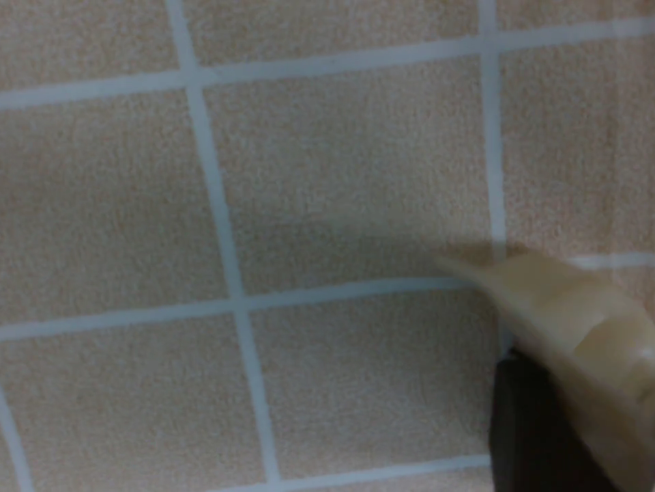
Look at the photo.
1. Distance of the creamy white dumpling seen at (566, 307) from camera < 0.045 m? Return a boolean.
False
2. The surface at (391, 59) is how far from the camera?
0.101 m.
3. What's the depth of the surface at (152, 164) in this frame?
0.105 m.
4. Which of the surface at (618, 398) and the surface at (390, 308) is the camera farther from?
The surface at (390, 308).
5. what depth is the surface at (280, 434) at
0.123 m.
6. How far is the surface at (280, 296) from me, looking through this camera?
0.114 m.
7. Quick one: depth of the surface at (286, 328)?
0.116 m.
